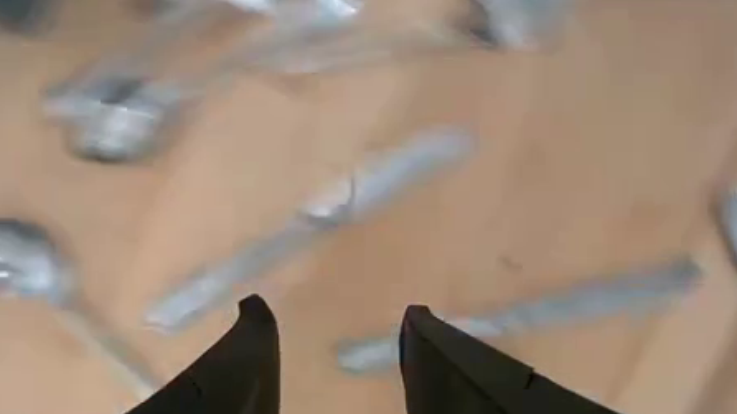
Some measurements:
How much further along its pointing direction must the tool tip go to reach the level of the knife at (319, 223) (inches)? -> Looks like 7.8 inches.
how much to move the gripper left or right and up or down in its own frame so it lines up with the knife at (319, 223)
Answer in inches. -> Aligning the claw with the knife at (319, 223) in the gripper's own frame takes 0.2 inches right and 1.6 inches down.
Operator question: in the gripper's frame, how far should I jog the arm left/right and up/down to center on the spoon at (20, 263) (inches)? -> It's 6.5 inches left and 2.4 inches down in the gripper's frame.
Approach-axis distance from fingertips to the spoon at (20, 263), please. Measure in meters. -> Roughly 0.187 meters.
